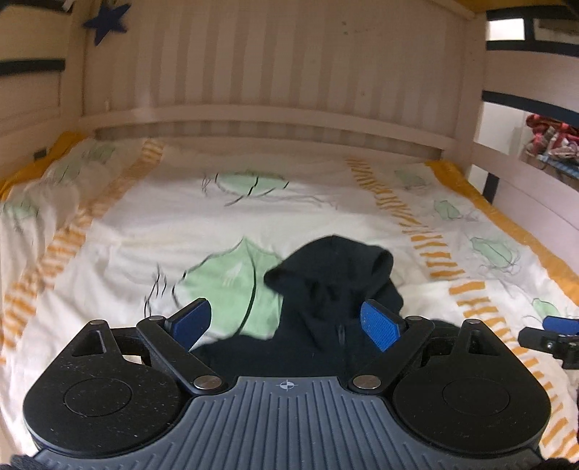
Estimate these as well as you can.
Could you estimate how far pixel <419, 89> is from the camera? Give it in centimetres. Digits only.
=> 101.3
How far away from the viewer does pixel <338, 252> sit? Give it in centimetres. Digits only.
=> 48.3
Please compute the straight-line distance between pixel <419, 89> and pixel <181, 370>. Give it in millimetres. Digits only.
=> 1381
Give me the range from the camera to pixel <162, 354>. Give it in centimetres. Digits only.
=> 7.2
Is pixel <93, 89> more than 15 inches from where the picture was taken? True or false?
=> True.
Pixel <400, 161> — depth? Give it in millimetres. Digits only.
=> 1128
